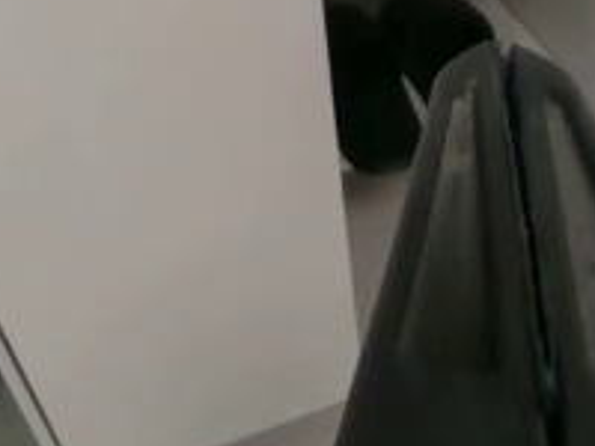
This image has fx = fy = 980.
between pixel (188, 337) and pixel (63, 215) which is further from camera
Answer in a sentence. From the camera's viewpoint, the farther of pixel (188, 337) and pixel (63, 215) is pixel (188, 337).
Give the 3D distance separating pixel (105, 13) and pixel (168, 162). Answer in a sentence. The segment joining pixel (105, 13) and pixel (168, 162) has a length of 12.2 cm.
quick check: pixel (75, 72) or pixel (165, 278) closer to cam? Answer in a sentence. Out of pixel (75, 72) and pixel (165, 278), closest to the camera is pixel (75, 72).
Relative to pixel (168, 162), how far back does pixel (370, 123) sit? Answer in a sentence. The front-to-back separation from pixel (168, 162) back to pixel (370, 123) is 17.2 cm.
